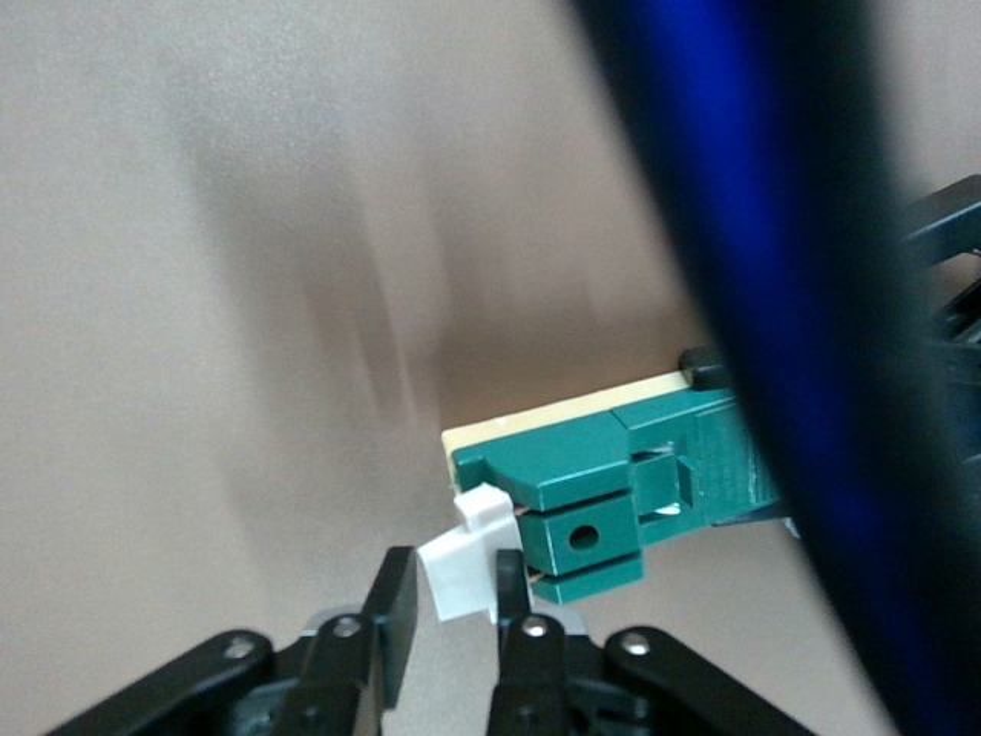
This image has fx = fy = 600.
Query: In image terms, which way, left or right, should the gripper shift to go from the load switch near (613, 491) over to the small white block near (462, 572)?
Result: left
Query: If the small white block near (462, 572) and the load switch near (613, 491) swapped places, which one would move rightward in the picture, the small white block near (462, 572) or the load switch near (613, 491)?
Result: the small white block
